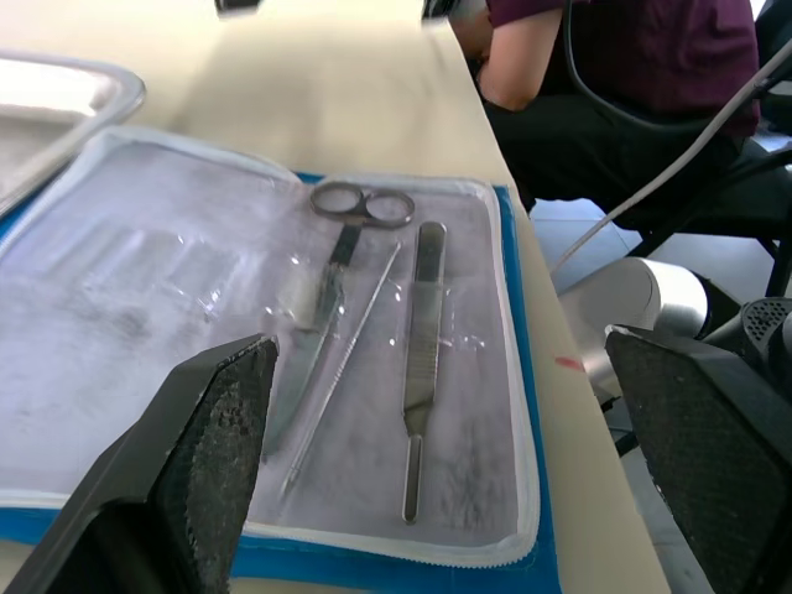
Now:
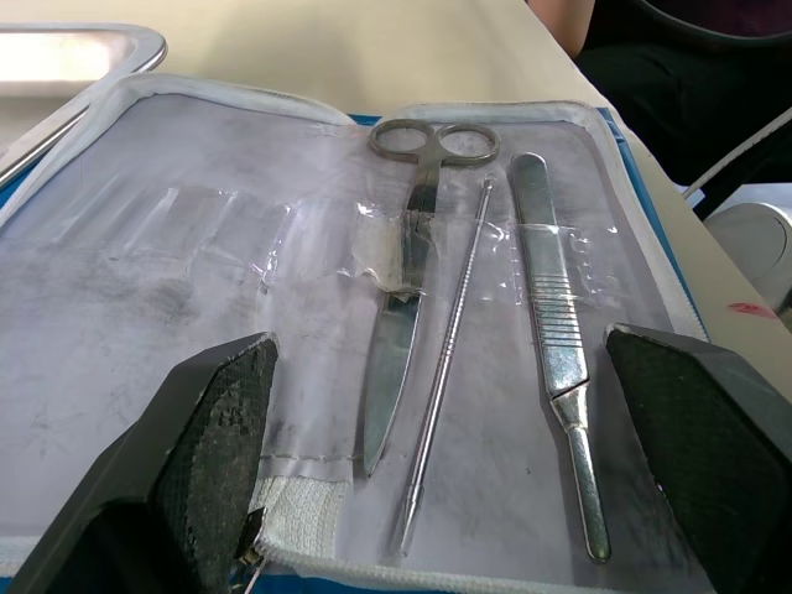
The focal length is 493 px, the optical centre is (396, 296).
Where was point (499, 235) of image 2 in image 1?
[395, 289]
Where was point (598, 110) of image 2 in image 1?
[494, 190]
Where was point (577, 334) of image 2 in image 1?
[434, 369]
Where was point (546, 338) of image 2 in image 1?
[410, 371]
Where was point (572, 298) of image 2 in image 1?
[438, 342]
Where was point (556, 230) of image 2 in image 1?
[439, 288]
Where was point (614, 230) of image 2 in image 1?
[484, 291]
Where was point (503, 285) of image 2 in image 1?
[389, 328]
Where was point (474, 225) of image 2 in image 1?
[377, 280]
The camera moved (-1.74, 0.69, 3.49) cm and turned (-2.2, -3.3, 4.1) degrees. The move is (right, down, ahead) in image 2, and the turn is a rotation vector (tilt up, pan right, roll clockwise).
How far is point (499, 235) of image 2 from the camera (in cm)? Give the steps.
In image 1: (395, 289)
Lens distortion: small
Corrected for the turn = (395, 289) rotated by (2.2, 3.3, -4.1) degrees = (422, 269)
Parallax in x = 422 - 499 = -77 px
Pixels from centre = 422 - 396 = 26 px
Depth = (focal length × move right - pixels from centre × move ahead) / parallax = (493 × (-1.74) - 26 × 3.49) / (-77) = (-857.82 - 90.74) / (-77) = -948.56 / (-77) = 12.3 cm
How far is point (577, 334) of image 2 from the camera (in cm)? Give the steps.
In image 1: (434, 369)
Lens distortion: small
Corrected for the turn = (434, 369) rotated by (2.2, 3.3, -4.1) degrees = (467, 346)
Parallax in x = 467 - 577 = -110 px
Pixels from centre = 467 - 396 = 71 px
Depth = (focal length × move right - pixels from centre × move ahead) / parallax = (493 × (-1.74) - 71 × 3.49) / (-110) = (-857.82 - 247.79) / (-110) = -1105.61 / (-110) = 10.1 cm
